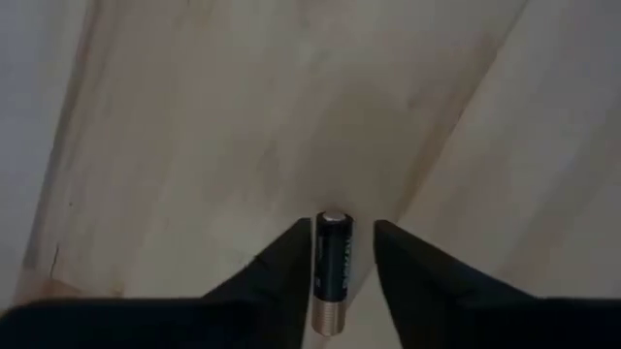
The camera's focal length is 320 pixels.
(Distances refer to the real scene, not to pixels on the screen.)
The vector from the spot at pixel (524, 221) to the spot at pixel (130, 112) has a length of 0.161 m.
The spot at pixel (18, 88) lies at roughly 0.120 m from the camera.
The Euclidean distance from the spot at pixel (458, 66) to the spot at pixel (272, 47) measures 0.067 m.
Measured in 3D, the distance from the spot at pixel (72, 162) to the spot at pixel (544, 177) is 0.188 m.
The spot at pixel (544, 177) has a depth from the camera of 0.121 m.
